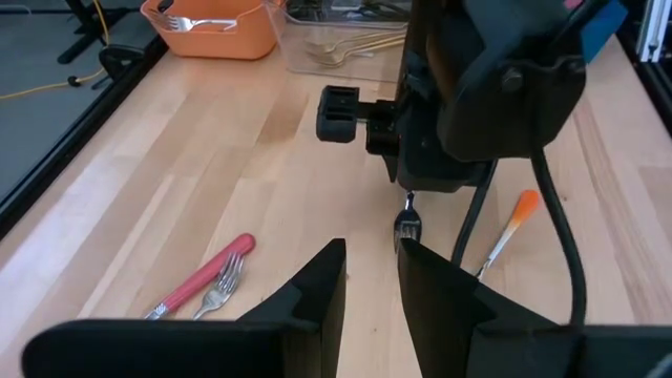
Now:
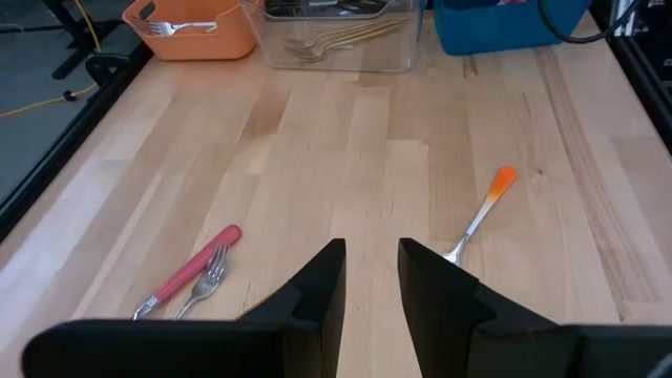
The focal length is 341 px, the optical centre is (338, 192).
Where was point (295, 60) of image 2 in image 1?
[315, 65]
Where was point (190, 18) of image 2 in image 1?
[209, 14]
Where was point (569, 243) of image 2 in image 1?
[595, 275]
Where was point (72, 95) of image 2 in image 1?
[77, 80]
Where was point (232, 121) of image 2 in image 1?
[248, 124]
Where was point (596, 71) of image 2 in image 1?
[623, 97]
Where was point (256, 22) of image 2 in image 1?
[278, 23]
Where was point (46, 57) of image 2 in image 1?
[52, 40]
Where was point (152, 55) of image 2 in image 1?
[167, 49]
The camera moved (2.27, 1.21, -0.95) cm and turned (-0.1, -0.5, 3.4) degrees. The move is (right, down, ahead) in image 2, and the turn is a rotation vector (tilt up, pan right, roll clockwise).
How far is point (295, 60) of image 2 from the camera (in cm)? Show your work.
Match in image 1: (315, 65)
Lens distortion: small
With the camera's turn undone = (315, 65) rotated by (0.1, 0.5, -3.4) degrees = (310, 66)
Disparity in x = 310 - 295 = 15 px
Pixels from centre = 310 - 338 = -28 px
Depth = (focal length * move right - pixels from centre * move ahead) / disparity = (341 * 2.27 - (-28) * (-0.95)) / 15 = (774.07 - 26.6) / 15 = 747.47 / 15 = 49.8 cm
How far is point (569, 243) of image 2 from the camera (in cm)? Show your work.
Match in image 1: (595, 275)
Lens distortion: small
With the camera's turn undone = (595, 275) rotated by (0.1, 0.5, -3.4) degrees = (604, 259)
Disparity in x = 604 - 569 = 35 px
Pixels from centre = 604 - 338 = 266 px
Depth = (focal length * move right - pixels from centre * move ahead) / disparity = (341 * 2.27 - 266 * (-0.95)) / 35 = (774.07 - (-252.7)) / 35 = 1026.77 / 35 = 29.3 cm
